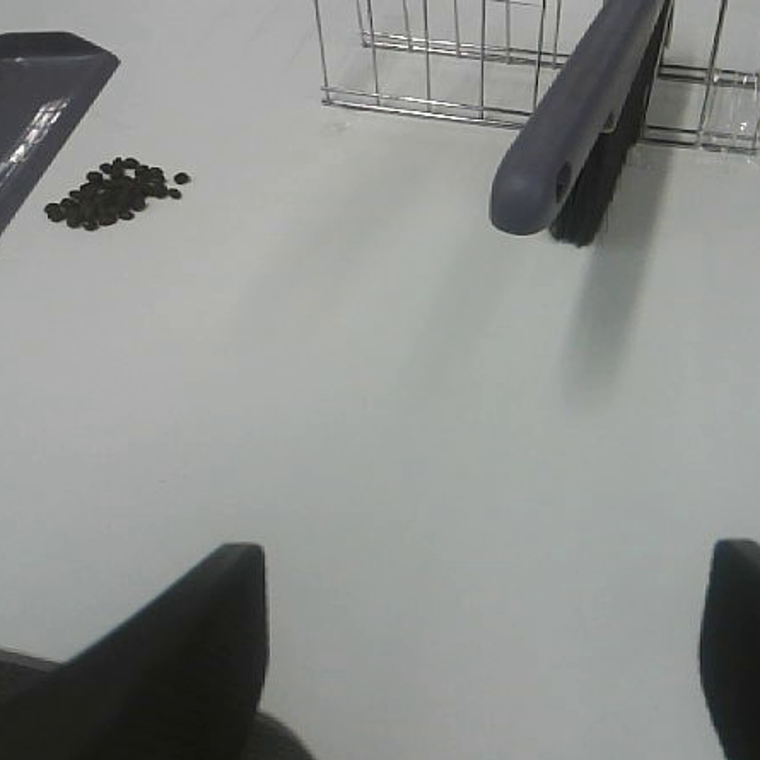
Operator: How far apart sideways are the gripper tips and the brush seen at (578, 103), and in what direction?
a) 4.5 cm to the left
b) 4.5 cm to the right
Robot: b
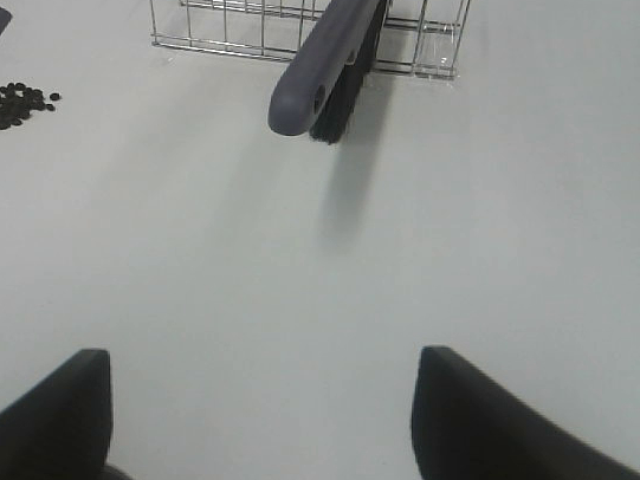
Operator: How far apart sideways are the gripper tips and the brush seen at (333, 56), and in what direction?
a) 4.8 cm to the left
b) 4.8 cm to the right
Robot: b
